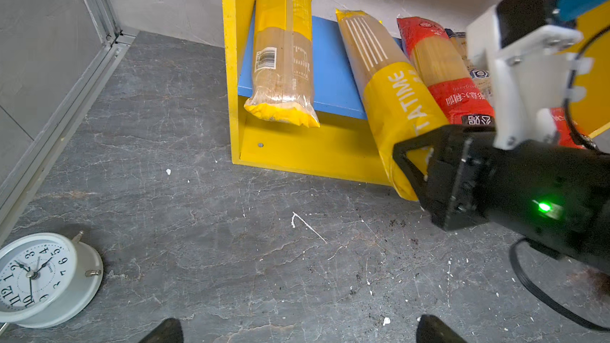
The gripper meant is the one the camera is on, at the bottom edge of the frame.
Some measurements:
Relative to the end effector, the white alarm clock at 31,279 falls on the left.
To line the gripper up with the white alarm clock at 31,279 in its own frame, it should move 26.6cm left and 8.9cm down.
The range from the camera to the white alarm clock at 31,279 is 23.9cm.
